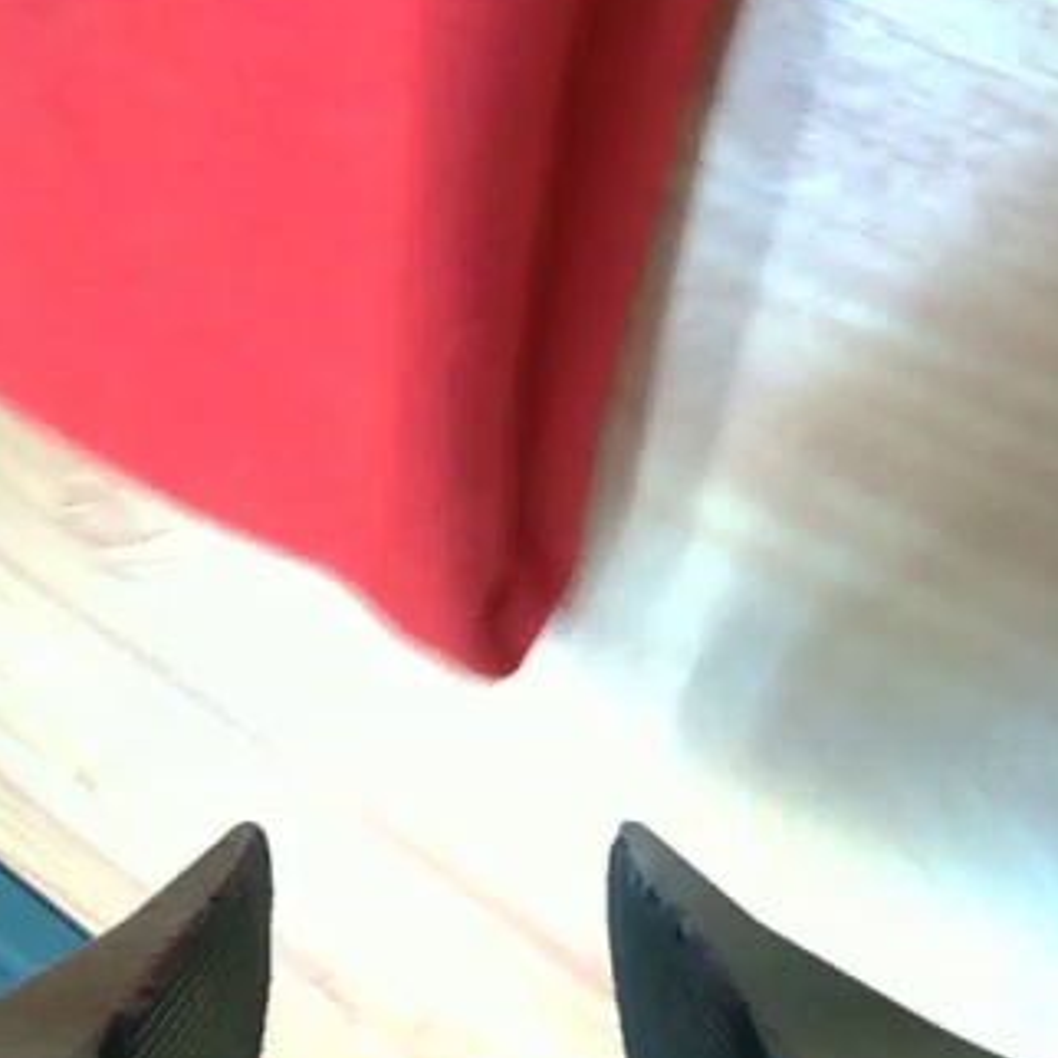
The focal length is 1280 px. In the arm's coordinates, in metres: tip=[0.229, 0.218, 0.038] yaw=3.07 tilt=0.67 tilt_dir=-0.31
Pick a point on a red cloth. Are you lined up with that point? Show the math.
Red cloth: at (274, 192)
Where the gripper would land if it went straight down: (584, 716)
Error right in the image ≈ -0.033 m
Error up in the image ≈ 0.065 m
Image right, in the arm's axes = (cos(yaw), sin(yaw)) = (cos(3.07), sin(3.07)) = (-0.997, 0.072)
Image up, in the arm's axes = (-sin(yaw), cos(yaw)) = (-0.072, -0.997)
Move = error right * image right + error up * image up = -0.033 * (-0.997, 0.072) + 0.065 * (-0.072, -0.997) = (0.028, -0.067) m
New position = tip + move = (0.229, 0.218) + (0.028, -0.067) = (0.257, 0.151) m
Length of the move = sqrt(0.028^2 + (-0.067)^2) = 0.073 m
Lined up (within 0.02 m)? 0.073 >= 0.02, so no
